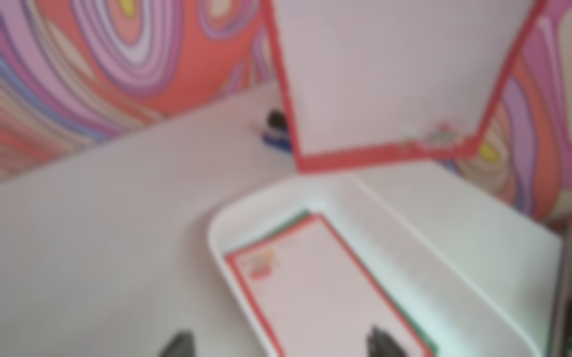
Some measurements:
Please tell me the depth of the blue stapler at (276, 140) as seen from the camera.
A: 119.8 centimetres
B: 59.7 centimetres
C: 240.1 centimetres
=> B
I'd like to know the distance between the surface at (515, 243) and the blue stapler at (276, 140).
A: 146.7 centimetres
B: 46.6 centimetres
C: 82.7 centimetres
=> B
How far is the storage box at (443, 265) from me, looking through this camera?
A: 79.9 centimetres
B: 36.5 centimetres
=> B
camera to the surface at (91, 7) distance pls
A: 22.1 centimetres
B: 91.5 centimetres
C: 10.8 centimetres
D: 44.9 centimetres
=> D
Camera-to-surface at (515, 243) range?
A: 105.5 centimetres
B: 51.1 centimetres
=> B
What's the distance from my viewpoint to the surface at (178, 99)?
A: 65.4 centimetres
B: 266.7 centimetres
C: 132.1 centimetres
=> A
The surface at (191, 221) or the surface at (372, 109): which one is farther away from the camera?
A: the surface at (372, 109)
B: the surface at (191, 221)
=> B
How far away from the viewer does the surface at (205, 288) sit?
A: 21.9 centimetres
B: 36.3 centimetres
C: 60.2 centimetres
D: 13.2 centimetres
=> B
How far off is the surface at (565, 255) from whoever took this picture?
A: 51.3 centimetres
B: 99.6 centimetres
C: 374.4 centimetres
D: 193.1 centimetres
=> A
